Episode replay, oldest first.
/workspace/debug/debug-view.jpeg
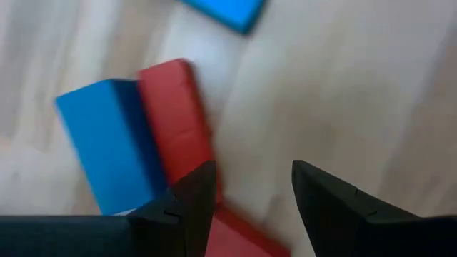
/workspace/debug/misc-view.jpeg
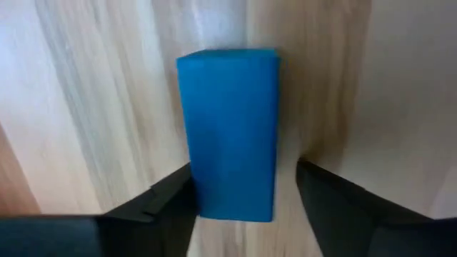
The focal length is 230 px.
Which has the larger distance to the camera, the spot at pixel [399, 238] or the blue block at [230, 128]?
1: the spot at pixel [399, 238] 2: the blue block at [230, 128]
2

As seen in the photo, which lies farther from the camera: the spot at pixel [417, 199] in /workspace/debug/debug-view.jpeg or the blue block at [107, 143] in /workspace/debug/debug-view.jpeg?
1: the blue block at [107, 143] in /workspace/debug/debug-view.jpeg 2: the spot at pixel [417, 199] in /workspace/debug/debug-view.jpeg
2

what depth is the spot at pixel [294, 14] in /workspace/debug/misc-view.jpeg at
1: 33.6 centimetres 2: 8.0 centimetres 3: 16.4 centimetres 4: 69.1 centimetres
2

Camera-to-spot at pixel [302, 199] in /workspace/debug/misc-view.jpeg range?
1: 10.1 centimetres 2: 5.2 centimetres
1

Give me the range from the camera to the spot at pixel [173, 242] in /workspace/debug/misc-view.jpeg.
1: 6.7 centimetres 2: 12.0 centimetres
1

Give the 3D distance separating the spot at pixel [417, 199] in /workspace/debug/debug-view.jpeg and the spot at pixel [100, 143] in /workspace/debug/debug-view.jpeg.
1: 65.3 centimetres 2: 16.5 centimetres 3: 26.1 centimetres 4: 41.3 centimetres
2

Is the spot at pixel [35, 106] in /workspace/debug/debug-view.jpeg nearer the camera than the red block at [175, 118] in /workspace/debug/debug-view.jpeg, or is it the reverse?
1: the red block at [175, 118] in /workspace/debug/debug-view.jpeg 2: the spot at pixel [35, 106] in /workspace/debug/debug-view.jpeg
1

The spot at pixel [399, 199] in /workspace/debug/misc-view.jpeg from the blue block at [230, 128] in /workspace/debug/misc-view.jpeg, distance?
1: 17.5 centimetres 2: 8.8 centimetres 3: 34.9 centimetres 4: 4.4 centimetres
2

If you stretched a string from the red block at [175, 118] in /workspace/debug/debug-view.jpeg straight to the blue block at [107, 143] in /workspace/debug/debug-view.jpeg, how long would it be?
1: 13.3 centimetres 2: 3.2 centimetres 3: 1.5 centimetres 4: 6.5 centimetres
2

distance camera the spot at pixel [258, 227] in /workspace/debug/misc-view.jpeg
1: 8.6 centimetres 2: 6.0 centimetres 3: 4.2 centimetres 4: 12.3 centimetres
4

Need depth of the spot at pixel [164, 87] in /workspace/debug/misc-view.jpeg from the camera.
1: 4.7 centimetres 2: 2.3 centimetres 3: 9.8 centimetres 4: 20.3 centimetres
3

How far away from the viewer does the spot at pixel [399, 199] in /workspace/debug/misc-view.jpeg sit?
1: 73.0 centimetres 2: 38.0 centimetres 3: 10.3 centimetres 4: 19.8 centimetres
3

